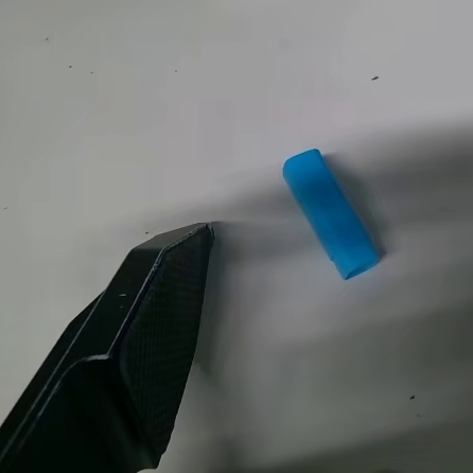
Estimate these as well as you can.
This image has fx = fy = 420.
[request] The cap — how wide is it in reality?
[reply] 0.4 inches.
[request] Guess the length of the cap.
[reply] 1.3 inches.
